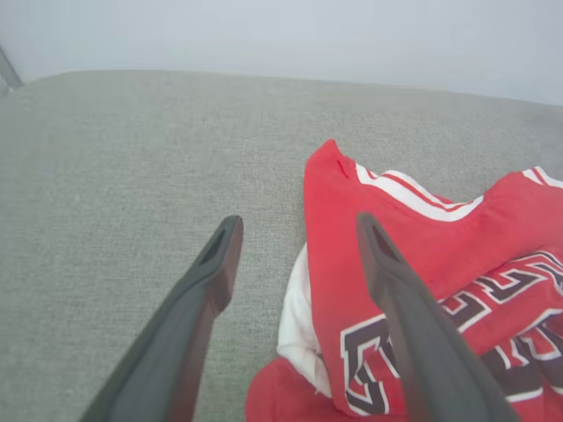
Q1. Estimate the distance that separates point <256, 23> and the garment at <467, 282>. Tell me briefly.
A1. I'd say 20.8 in.

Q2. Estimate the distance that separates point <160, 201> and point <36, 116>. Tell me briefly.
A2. I'd say 8.3 in.

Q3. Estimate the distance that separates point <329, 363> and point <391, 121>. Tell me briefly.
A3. I'd say 11.0 in.

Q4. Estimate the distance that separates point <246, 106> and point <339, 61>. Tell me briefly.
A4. I'd say 11.9 in.

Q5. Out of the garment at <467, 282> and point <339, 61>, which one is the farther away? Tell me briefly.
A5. That's point <339, 61>.

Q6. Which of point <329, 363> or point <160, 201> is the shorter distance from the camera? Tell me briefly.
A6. Point <329, 363> is the nearer one.

